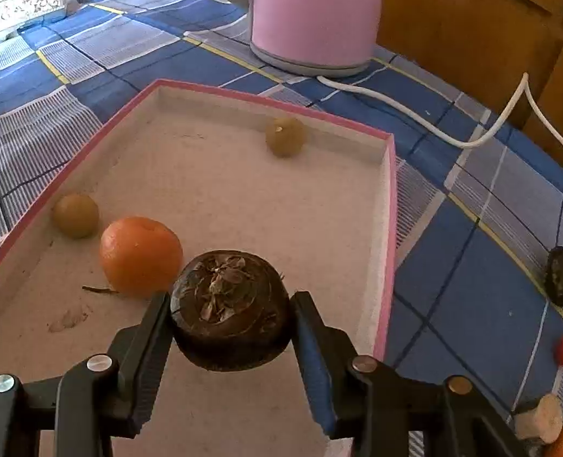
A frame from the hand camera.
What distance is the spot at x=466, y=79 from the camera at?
The camera is 365 mm from the spot at x=466, y=79.
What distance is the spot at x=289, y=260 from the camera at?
The camera is 186 mm from the spot at x=289, y=260.
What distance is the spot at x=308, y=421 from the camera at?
The camera is 136 mm from the spot at x=308, y=421.
